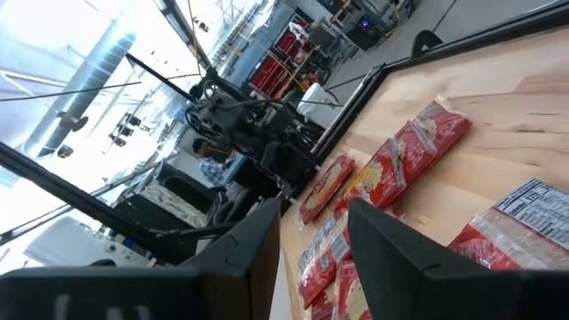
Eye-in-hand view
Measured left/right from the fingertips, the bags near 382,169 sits one hundred thirty-seven millimetres to the right.
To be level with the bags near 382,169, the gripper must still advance three hundred ten millimetres.
